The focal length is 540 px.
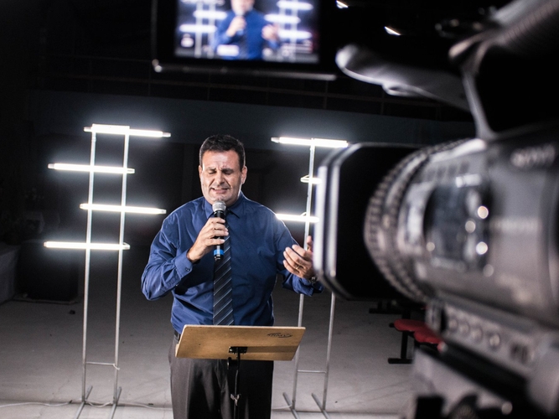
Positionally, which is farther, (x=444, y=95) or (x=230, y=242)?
(x=230, y=242)

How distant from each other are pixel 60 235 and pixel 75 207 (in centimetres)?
491

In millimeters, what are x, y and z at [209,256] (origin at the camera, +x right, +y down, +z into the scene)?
(-266, 176, 2020)

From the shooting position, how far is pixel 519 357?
461mm

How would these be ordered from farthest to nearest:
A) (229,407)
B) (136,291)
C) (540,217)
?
(136,291) → (229,407) → (540,217)

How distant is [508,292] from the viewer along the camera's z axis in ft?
1.37

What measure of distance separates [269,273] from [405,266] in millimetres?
1445

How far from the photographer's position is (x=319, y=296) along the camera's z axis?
24.9 ft

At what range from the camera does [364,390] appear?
392 cm

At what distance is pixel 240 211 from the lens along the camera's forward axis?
2.12 meters

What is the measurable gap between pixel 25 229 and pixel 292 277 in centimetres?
534

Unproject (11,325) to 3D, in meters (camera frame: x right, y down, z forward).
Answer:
(-2.48, 1.07, 4.90)

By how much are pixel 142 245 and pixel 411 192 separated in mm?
11158

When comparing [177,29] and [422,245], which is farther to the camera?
[177,29]

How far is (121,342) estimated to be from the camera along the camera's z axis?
15.3 ft

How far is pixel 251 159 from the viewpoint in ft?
36.7

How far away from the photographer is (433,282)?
0.55 meters

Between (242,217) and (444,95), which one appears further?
(242,217)

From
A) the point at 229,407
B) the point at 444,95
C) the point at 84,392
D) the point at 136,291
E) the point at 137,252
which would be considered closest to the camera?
the point at 444,95

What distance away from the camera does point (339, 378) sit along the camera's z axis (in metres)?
4.15

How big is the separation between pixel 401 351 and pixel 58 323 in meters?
3.19

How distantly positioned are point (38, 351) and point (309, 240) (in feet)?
11.0

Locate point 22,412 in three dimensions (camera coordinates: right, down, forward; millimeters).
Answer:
(-1527, 1206, 3147)
